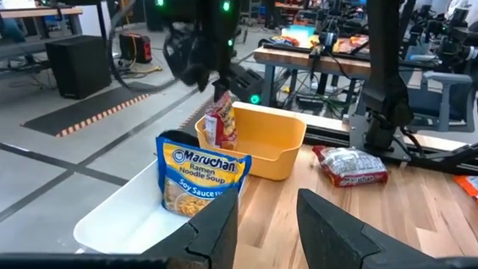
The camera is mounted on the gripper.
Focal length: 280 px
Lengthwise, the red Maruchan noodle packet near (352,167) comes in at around 120 millimetres.
